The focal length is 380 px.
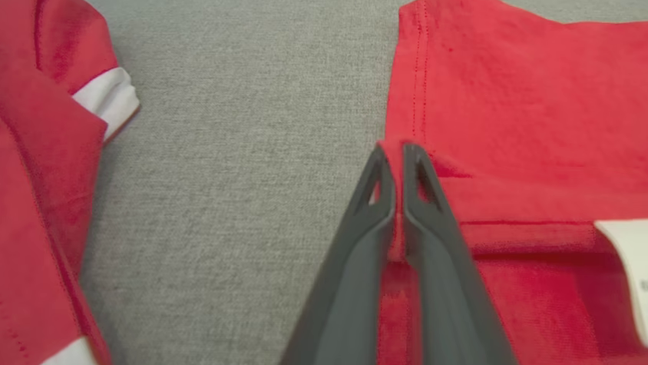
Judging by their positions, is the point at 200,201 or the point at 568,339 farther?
the point at 200,201

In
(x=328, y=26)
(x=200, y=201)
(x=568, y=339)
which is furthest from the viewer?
(x=328, y=26)

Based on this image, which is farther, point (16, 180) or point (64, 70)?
point (64, 70)

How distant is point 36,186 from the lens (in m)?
0.124

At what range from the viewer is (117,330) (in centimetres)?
12.2

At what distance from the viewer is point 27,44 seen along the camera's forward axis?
168mm

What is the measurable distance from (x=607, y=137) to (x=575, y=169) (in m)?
0.025

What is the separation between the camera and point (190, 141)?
0.165 m

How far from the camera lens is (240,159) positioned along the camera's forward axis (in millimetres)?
156

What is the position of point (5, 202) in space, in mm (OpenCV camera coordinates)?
(-85, 5, 113)

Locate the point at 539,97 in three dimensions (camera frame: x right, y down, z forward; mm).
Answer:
(94, -36, 150)

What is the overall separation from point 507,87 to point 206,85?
0.143 m

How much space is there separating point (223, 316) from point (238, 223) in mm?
31

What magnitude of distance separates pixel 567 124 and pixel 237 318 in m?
0.142

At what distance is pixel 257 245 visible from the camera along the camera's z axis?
0.432 ft

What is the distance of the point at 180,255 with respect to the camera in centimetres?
13.4

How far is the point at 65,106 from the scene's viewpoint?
14.9 cm
